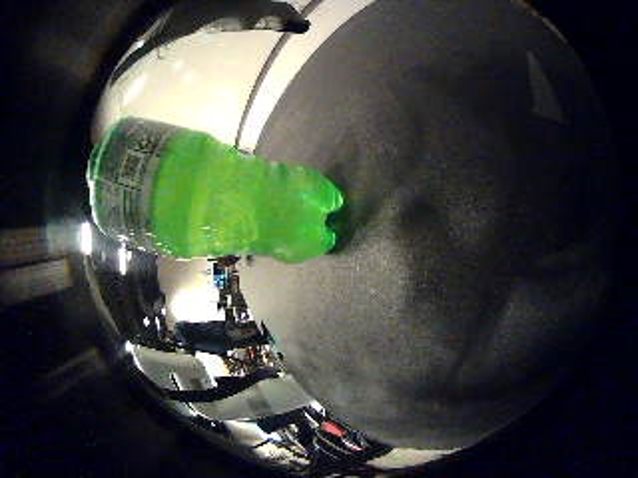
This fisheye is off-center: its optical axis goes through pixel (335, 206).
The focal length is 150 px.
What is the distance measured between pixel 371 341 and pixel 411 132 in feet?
0.443

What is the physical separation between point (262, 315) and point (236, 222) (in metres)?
0.319

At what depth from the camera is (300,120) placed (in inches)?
9.89

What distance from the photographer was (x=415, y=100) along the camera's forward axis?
0.087 m

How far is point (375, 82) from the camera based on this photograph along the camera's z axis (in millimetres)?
122

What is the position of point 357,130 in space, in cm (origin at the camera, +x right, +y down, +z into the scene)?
(1.0, -6.3, 12.5)

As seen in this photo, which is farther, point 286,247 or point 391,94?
point 391,94

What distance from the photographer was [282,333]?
0.164 meters

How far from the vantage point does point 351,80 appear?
15.6 centimetres

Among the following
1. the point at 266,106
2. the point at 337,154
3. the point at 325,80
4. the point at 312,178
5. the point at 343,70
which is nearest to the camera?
the point at 312,178

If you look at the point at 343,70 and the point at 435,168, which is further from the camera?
the point at 343,70

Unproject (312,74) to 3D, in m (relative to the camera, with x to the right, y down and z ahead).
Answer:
(-0.087, -0.323, 0.307)

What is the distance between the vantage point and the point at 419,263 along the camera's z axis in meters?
0.069

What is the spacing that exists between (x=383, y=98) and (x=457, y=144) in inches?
3.06

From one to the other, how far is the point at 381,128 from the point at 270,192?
0.088m

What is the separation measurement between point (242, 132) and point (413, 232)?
122.0 cm

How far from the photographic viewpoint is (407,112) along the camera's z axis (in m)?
0.091

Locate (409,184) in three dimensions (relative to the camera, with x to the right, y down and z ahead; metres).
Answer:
(0.035, -0.011, 0.082)

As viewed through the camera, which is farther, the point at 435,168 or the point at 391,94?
the point at 391,94

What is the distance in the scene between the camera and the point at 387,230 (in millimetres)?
87

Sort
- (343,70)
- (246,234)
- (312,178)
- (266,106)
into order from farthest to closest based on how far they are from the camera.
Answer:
(266,106) → (343,70) → (312,178) → (246,234)

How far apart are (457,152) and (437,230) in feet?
0.133

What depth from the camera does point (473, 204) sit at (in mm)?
56
